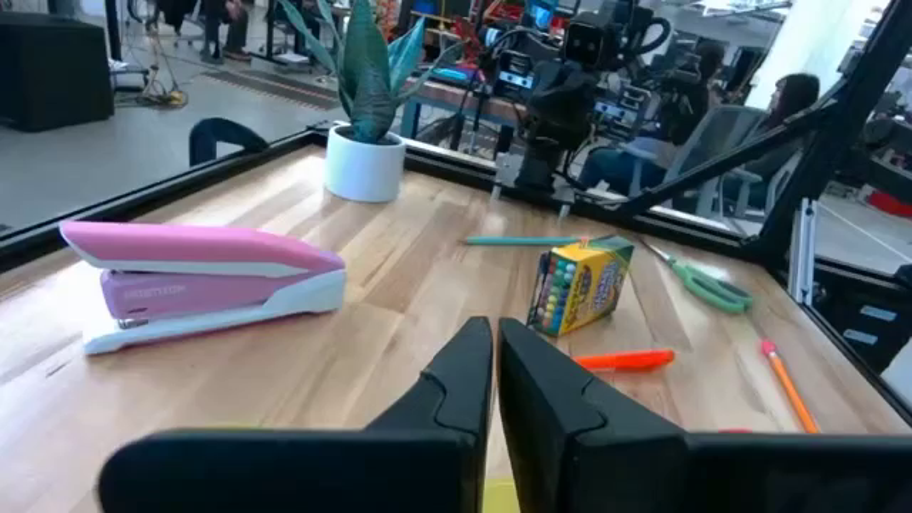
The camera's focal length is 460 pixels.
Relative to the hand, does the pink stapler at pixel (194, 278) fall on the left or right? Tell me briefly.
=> Left for the pink stapler at pixel (194, 278).
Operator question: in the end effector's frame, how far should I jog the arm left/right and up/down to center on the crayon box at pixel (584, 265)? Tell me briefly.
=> It's 9.6 centimetres right and 8.3 centimetres down.
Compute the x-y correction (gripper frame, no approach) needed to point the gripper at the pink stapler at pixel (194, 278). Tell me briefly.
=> Move 18.4 centimetres left and 5.8 centimetres down.
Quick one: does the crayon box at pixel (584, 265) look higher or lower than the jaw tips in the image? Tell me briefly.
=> The crayon box at pixel (584, 265) is higher in the image.
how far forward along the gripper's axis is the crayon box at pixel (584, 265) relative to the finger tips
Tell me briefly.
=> The crayon box at pixel (584, 265): 27.3 centimetres.
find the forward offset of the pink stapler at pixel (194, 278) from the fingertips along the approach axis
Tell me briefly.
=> Roughly 18.0 centimetres ahead of the tips.
